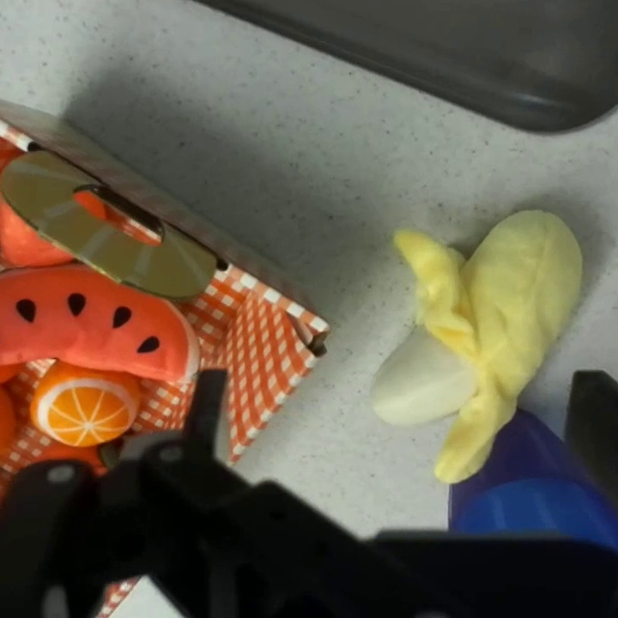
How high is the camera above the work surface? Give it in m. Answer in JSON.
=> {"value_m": 0.314}
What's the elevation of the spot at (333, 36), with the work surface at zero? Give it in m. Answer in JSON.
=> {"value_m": 0.000}
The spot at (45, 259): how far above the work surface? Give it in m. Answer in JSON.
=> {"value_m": 0.051}
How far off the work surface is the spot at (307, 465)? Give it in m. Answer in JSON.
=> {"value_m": 0.000}
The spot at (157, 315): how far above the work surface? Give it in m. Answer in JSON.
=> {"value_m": 0.042}
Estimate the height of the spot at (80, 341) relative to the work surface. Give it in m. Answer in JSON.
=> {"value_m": 0.060}
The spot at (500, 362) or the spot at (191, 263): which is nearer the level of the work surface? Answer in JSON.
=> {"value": "spot at (500, 362)"}
